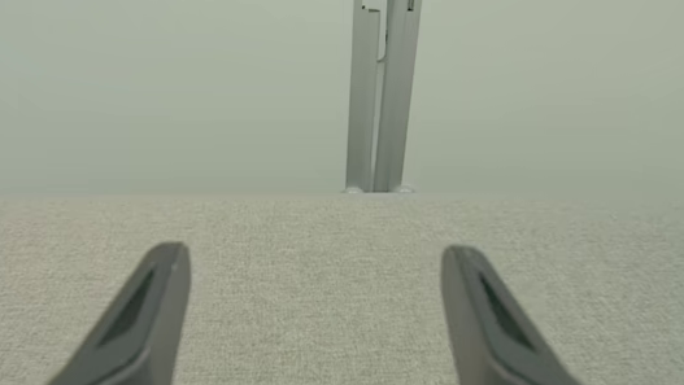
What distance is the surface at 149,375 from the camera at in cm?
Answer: Approx. 7.9 centimeters
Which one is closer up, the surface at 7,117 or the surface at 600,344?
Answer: The surface at 600,344
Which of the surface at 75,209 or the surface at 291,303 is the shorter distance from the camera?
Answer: The surface at 291,303
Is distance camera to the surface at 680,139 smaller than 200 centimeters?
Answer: Yes
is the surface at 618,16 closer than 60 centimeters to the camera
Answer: No
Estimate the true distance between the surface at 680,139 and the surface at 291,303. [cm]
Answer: Approx. 74.0 centimeters
